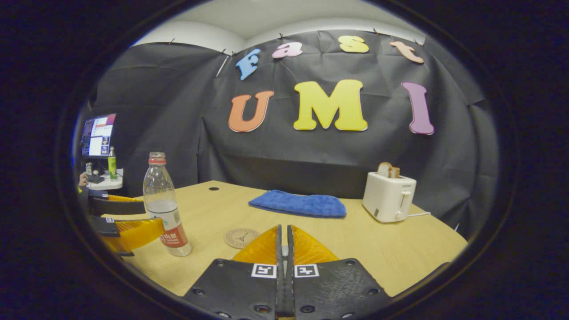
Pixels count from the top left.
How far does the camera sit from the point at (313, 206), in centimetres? 53.4
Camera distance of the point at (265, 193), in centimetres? 69.0
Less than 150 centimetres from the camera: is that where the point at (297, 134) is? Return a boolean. true
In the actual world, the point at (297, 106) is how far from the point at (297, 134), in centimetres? 19.0
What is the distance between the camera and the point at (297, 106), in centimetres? 73.7
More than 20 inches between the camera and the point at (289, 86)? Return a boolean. true
